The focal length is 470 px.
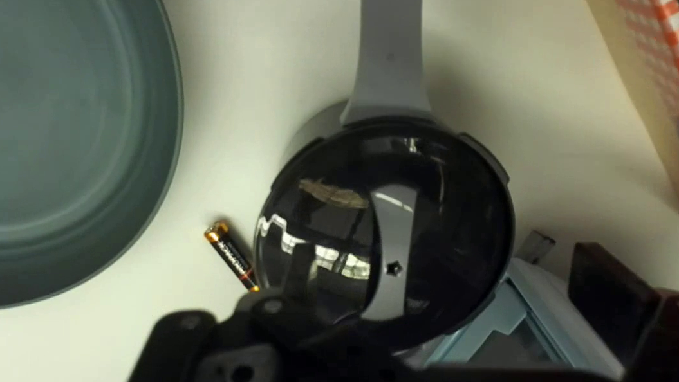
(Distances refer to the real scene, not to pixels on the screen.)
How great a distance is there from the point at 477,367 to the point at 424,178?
9.2 centimetres

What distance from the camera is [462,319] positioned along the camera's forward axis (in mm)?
202

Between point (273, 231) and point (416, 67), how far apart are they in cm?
8.4

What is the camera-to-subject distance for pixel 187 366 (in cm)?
9.4

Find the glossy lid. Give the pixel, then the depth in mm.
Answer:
[456,223], 186 mm

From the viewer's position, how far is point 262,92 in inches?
10.26

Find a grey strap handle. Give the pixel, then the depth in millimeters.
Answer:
[394, 242], 186 millimeters

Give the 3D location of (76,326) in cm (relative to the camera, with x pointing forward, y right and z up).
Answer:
(30.8, -17.0, -8.8)

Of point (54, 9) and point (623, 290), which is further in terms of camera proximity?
point (54, 9)

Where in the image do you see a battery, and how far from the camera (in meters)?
(231, 253), 0.288 meters

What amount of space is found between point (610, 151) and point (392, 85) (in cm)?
17.0

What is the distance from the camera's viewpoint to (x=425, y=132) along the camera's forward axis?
0.176 meters

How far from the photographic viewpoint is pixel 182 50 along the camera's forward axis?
0.251 meters

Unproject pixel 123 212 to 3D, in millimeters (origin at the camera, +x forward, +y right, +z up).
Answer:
(264, -120, -12)

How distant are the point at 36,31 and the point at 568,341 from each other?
29.2 cm

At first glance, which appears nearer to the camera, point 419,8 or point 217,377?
point 217,377

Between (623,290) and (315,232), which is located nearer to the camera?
(623,290)

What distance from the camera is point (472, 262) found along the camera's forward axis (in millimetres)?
193

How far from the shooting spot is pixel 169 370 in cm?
9.3

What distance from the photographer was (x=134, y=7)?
0.766ft
